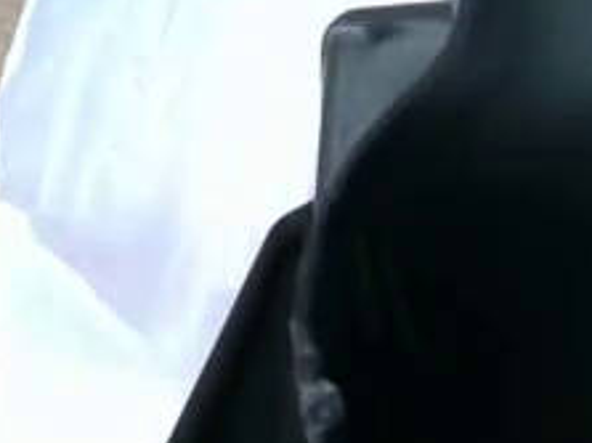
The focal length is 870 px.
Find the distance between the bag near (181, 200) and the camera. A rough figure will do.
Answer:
Somewhere near 9 inches.
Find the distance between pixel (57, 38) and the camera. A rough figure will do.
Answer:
Somewhere near 9 inches.
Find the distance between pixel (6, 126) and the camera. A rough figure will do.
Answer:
Somewhere near 9 inches.
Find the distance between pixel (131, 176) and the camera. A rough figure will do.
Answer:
Somewhere near 9 inches.
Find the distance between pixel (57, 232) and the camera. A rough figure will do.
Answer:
Somewhere near 9 inches.
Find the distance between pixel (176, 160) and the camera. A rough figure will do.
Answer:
Somewhere near 9 inches.
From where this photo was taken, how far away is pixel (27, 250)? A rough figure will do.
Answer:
Pixel (27, 250) sits about 9 inches away.
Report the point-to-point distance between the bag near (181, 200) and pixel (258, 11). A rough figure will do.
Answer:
Around 2 inches, point to point.
